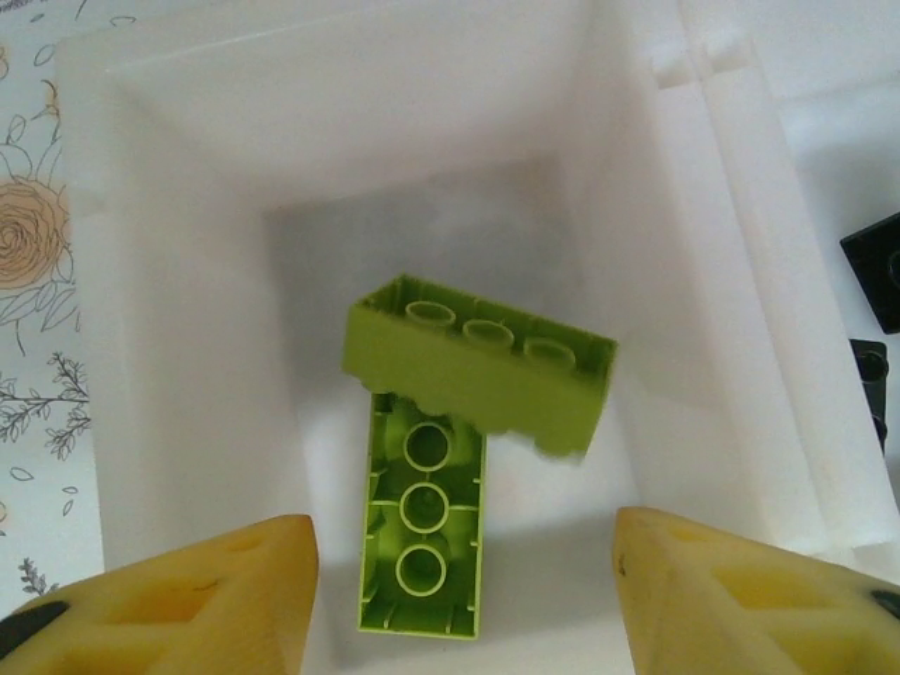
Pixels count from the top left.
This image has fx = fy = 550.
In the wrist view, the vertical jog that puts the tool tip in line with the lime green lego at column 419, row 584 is 4.9 centimetres down.
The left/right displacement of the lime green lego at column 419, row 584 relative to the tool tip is 1.1 centimetres to the left.
